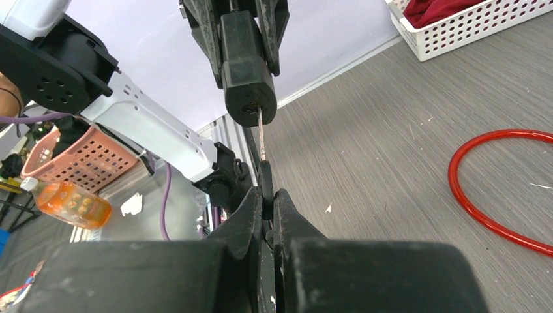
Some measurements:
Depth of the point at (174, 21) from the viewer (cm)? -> 61 centimeters
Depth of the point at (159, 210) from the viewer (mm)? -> 694 millimeters
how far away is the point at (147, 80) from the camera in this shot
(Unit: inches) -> 27 inches
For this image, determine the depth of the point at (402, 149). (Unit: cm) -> 50 centimeters
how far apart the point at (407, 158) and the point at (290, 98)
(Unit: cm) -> 34 centimeters
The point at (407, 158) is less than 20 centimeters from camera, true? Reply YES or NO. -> NO
